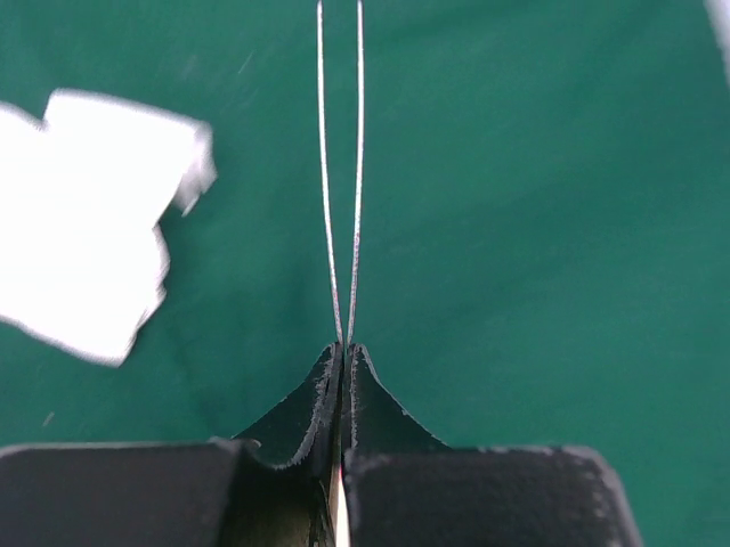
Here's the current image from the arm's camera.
the spot at (127, 374) depth estimate (mm) ... 171
distance camera to the spot at (392, 351) (mm) ... 190
the spot at (507, 440) camera distance (mm) ... 199
nearer to lens (the spot at (530, 99) / the spot at (86, 398)) ... spot at (86, 398)
camera range to the spot at (281, 303) (mm) ... 181
the spot at (307, 169) depth from viewpoint (mm) ... 182
Euclidean distance the spot at (307, 169) to the spot at (86, 398) (mm) ... 123
